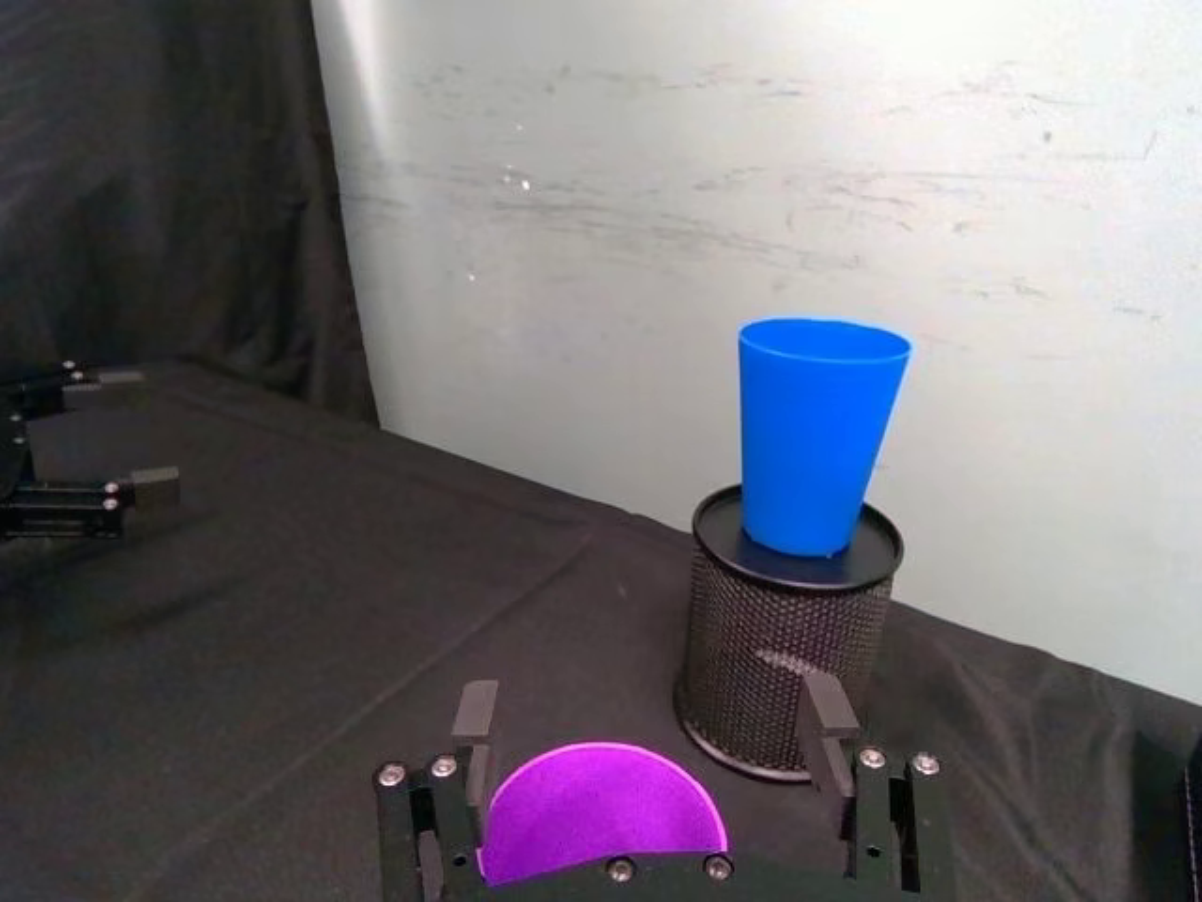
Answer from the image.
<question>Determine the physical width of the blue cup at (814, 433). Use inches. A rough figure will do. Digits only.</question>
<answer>2</answer>
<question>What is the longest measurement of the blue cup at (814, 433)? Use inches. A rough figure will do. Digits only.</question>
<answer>4</answer>
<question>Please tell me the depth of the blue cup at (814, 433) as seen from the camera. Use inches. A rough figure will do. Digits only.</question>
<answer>10</answer>
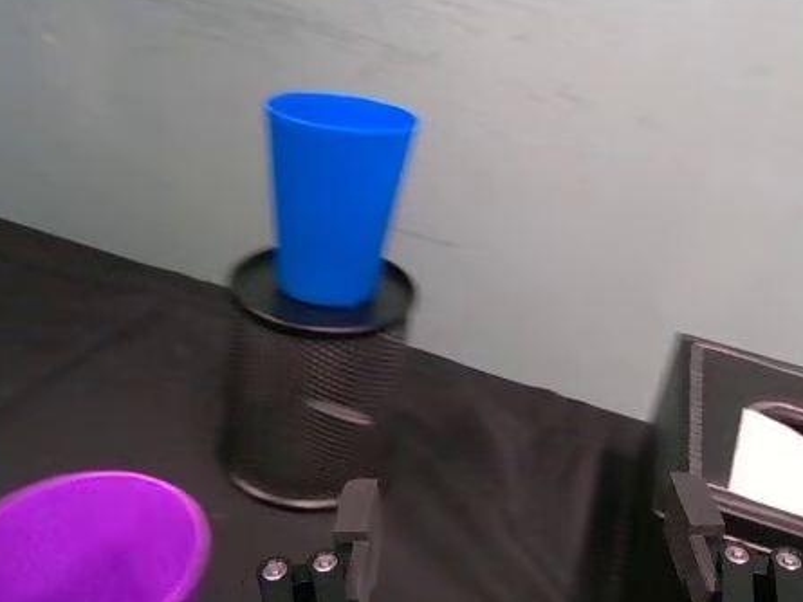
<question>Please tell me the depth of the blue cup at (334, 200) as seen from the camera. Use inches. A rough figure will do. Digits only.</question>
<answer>11</answer>
